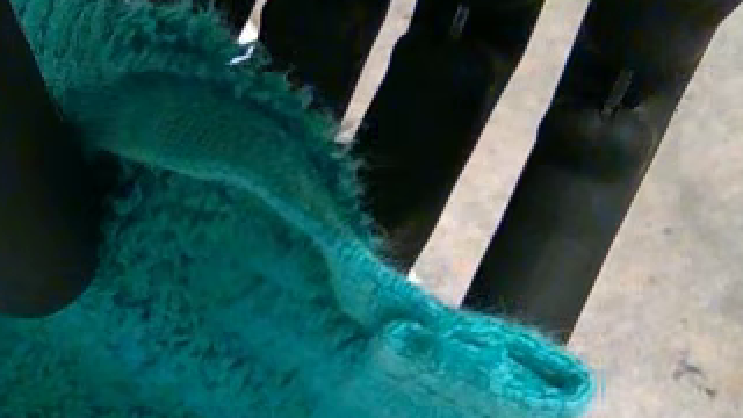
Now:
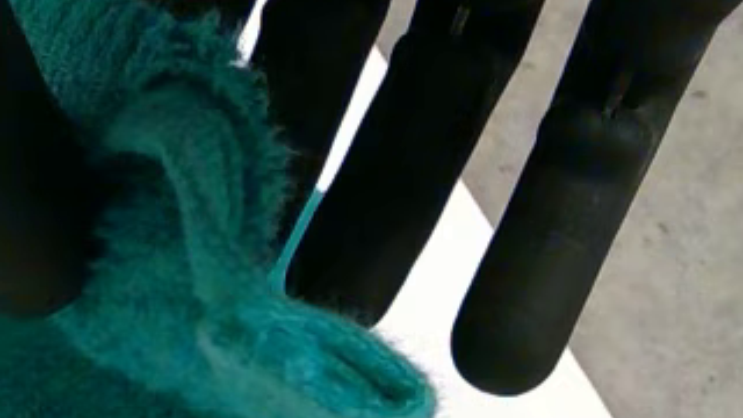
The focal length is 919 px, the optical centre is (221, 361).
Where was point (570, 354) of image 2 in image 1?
hidden
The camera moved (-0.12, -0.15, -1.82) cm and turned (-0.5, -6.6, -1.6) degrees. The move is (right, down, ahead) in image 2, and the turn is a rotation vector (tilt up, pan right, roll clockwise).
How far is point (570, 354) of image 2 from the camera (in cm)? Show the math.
Match in image 1: hidden, so can't triangulate
Depth by eye ≈ 57.7 cm
